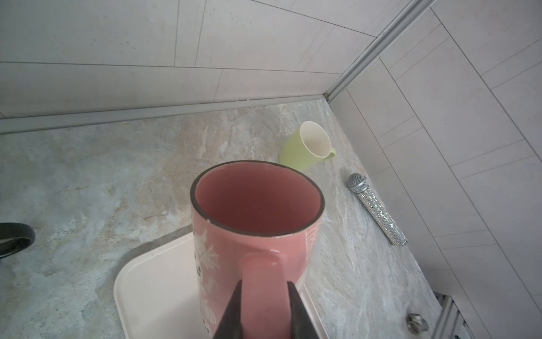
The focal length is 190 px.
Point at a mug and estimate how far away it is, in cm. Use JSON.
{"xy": [315, 145], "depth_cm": 42.4}
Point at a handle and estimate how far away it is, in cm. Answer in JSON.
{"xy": [266, 312], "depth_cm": 6.8}
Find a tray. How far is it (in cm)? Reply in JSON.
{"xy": [155, 290], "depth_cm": 26.5}
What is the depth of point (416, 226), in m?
0.604
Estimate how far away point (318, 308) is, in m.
0.372
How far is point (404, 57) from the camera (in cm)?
52.3
